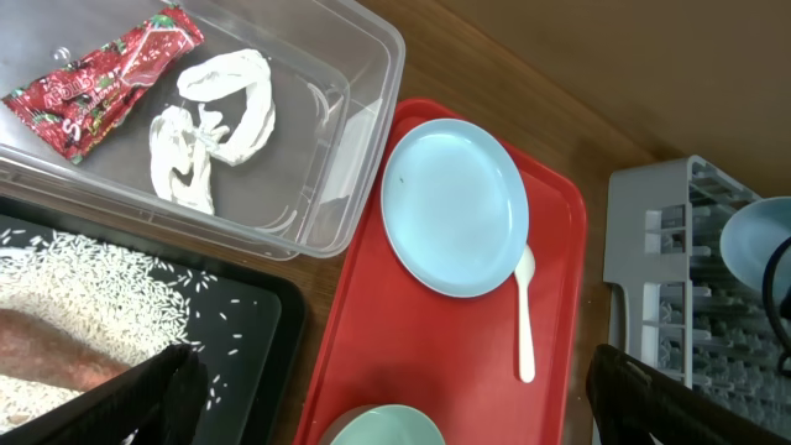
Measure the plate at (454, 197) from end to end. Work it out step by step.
Real size: about 18.6 cm
Opposite edges: (455, 120), (455, 296)
Size in the image = 296 - 120 = 176 px
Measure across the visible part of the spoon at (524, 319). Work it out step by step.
Real size: about 14.6 cm
Opposite edges: (524, 250), (524, 382)
Size in the image = 382 - 250 = 132 px
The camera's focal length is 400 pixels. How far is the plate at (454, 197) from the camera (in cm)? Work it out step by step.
Distance = focal length * real size / size in the image = 400 * 18.6 / 176 = 42.3 cm
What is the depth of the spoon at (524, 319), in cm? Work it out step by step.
Distance = focal length * real size / size in the image = 400 * 14.6 / 132 = 44.2 cm
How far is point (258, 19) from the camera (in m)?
0.336
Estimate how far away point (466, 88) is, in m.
0.463
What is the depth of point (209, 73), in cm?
31.2
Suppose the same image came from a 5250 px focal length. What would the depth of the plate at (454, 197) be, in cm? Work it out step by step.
Distance = focal length * real size / size in the image = 5250 * 18.6 / 176 = 554.8 cm
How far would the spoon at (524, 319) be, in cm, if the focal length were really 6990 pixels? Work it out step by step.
Distance = focal length * real size / size in the image = 6990 * 14.6 / 132 = 773.1 cm
